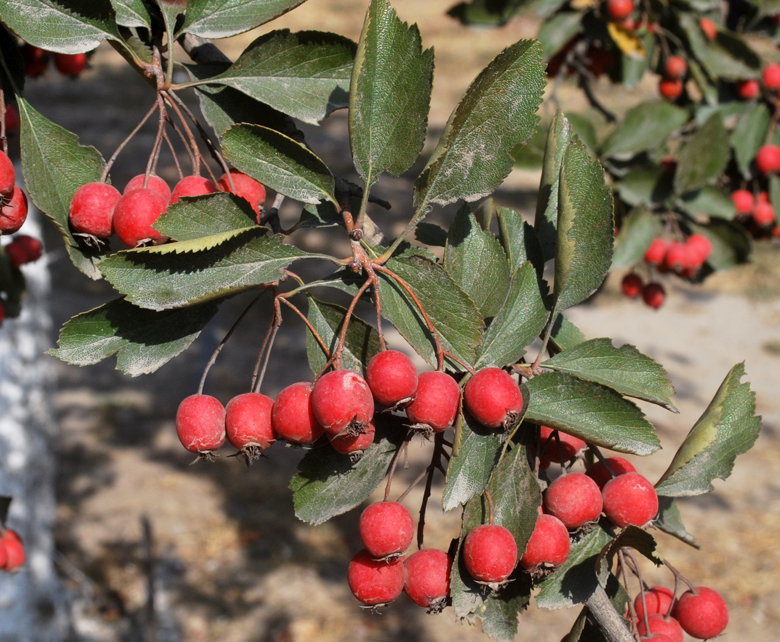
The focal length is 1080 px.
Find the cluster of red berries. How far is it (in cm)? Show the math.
Position in the image: (147, 205)
Endpoints: (71, 219), (261, 183)
Size in the image = sqrt((261 - 71)^2 + (219 - 183)^2) = 193 px
Real size: about 5.1 cm
Distance = focal length * real size / size in the image = 1080 * 5.1 / 193 = 28.5 cm
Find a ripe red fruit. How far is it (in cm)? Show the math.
Position in the image: (342, 402)
Endpoints: (327, 373), (359, 433)
Size in the image = sqrt((359 - 327)^2 + (433 - 373)^2) = 68 px
Real size: about 1.6 cm
Distance = focal length * real size / size in the image = 1080 * 1.6 / 68 = 25.4 cm
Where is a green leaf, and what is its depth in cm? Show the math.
Position in the image: (198, 269)
Endpoints: (111, 282), (313, 255)
Size in the image = sqrt((313 - 111)^2 + (282 - 255)^2) = 204 px
Real size: about 4.9 cm
Distance = focal length * real size / size in the image = 1080 * 4.9 / 204 = 25.9 cm
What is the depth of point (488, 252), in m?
0.292
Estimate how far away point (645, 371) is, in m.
0.286
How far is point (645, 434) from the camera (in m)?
0.269
